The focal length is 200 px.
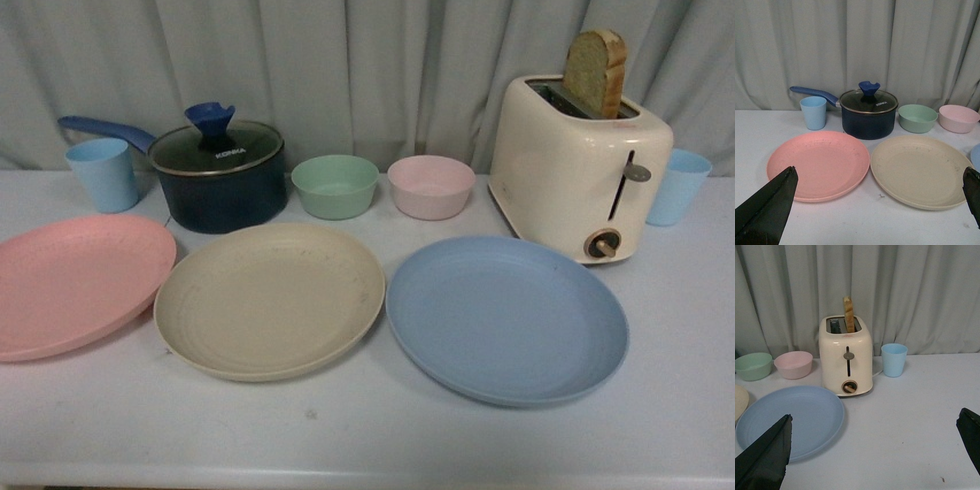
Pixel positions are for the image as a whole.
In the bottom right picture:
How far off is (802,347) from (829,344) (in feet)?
0.820

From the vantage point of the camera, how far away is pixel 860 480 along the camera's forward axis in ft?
1.121

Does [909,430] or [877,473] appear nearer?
[877,473]

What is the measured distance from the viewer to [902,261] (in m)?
0.552

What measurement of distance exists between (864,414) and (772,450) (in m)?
0.414

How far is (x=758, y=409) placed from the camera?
469 mm

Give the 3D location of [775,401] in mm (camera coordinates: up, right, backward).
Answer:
(-84, -206, -503)

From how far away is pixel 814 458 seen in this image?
37.6cm

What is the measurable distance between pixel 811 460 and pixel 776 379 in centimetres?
32.1

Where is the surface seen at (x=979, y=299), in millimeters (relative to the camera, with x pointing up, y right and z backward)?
(210, 377, -638)

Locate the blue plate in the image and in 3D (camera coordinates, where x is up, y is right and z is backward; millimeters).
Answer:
(809, 418), at (-118, -111, -462)

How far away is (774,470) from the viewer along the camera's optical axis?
7.9 cm

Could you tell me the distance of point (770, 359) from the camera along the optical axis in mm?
646

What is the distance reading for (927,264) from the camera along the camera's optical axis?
1.879ft

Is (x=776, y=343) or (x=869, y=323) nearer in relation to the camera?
(x=869, y=323)

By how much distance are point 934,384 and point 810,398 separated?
1.148 ft

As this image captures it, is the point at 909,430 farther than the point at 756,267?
No

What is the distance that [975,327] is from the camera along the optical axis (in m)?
0.695
